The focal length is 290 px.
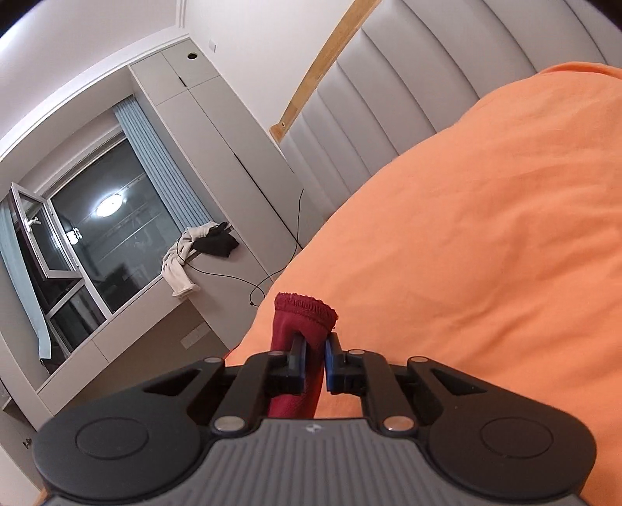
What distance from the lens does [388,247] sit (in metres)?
0.206

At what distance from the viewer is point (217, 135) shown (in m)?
1.668

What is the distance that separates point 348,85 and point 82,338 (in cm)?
268.2

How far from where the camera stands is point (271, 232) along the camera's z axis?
1.737 metres

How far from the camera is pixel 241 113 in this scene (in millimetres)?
1720

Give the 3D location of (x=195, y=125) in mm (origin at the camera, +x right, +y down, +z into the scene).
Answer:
(-799, -985, 1622)

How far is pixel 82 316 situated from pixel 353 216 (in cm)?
266.8

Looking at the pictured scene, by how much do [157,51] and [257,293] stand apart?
2078 millimetres

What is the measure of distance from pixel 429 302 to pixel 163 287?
65.00 inches

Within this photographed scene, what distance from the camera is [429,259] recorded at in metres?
0.170

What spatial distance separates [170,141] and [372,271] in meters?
2.022

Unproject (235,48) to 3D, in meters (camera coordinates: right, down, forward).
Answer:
(-0.502, -1.420, 1.359)

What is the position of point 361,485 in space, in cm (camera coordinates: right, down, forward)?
(0.9, 4.0, 4.3)

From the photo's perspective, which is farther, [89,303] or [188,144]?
[89,303]

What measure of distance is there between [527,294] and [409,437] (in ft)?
0.355

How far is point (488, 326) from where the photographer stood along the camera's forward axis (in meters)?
0.127

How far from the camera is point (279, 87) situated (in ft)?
4.433

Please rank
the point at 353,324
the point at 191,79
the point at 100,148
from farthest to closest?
the point at 100,148, the point at 191,79, the point at 353,324

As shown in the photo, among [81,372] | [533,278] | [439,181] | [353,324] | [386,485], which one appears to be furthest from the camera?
[81,372]

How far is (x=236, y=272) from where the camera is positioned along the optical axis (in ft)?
5.401

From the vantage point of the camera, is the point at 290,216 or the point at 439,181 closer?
the point at 439,181

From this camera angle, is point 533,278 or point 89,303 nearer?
point 533,278

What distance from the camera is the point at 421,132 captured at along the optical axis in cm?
61.1
